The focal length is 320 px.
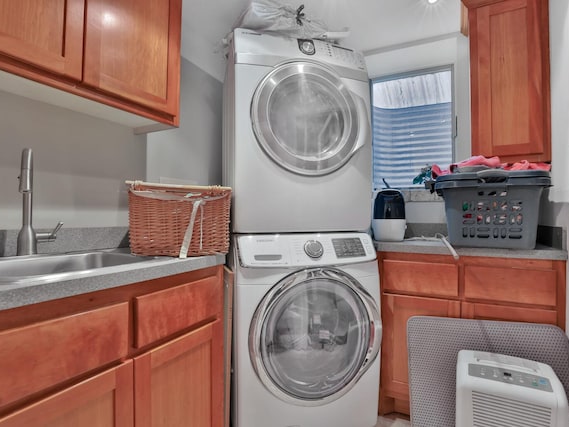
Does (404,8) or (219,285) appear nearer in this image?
(219,285)

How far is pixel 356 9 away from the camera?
6.86 feet

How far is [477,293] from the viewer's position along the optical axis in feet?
5.35

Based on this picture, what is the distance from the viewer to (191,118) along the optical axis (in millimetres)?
2030

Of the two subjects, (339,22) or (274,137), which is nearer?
(274,137)

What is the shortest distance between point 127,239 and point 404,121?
2.28 meters

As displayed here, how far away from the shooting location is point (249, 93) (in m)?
1.60

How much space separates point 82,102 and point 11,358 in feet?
3.20

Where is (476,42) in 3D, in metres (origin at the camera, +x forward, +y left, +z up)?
(1.90, -1.15, 1.02)

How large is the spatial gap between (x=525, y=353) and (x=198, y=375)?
1.49 m

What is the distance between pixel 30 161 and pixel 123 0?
0.70m

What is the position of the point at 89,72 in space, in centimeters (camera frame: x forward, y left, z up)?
(116, 68, 49)

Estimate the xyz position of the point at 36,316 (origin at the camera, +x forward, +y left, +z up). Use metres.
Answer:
(0.81, 0.60, -0.25)

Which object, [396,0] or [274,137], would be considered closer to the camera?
[274,137]

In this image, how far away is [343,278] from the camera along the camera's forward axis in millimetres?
1620

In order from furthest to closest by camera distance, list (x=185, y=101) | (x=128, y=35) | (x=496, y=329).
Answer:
(x=185, y=101) > (x=496, y=329) > (x=128, y=35)

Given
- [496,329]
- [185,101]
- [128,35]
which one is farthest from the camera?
[185,101]

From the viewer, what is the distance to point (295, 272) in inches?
60.7

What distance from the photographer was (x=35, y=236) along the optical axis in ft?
4.02

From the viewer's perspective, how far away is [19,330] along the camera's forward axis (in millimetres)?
765

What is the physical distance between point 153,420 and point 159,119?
3.87 feet

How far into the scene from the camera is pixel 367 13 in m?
2.13

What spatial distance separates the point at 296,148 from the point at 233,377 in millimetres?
1167
